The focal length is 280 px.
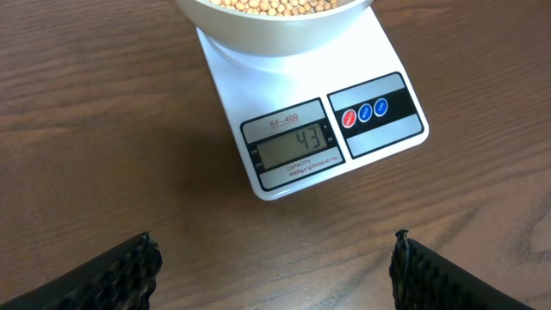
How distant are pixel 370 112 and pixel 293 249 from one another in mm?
124

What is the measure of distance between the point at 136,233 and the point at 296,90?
0.164 metres

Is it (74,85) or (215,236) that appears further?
(74,85)

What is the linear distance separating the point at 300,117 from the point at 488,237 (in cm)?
17.9

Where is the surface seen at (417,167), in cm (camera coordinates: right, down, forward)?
(11.8, 1.0, 23.4)

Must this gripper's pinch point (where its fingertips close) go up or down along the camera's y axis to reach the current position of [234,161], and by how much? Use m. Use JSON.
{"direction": "up", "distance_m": 0.029}

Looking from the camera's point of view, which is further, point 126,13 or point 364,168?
point 126,13

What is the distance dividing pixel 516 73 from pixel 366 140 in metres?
0.177

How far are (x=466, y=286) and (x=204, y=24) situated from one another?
0.557 feet

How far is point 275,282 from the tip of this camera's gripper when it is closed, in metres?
0.125

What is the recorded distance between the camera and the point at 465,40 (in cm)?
27.1

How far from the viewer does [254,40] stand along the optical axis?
0.162 metres

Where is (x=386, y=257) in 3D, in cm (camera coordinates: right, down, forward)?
(8.4, 7.8, 21.4)

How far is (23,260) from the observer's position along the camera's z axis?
0.199 meters

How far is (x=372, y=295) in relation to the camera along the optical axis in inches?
8.15

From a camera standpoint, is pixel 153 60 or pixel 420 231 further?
pixel 153 60

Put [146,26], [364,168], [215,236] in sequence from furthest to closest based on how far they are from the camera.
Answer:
[146,26] → [364,168] → [215,236]

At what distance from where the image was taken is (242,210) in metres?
0.217

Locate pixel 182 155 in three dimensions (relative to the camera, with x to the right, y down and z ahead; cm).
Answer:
(-7.6, 0.0, 22.5)

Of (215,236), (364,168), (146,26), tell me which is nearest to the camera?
(215,236)

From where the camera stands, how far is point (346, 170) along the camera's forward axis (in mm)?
217

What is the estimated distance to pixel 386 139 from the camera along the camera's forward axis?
22.3cm

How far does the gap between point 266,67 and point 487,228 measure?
22.0cm

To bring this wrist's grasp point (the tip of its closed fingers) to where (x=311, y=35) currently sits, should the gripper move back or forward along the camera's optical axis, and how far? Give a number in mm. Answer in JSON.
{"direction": "forward", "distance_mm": 66}

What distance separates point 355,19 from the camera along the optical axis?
0.173 meters

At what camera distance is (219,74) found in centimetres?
21.9

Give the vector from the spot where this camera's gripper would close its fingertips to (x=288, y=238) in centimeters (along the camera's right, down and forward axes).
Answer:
(0.9, 3.0, 11.8)
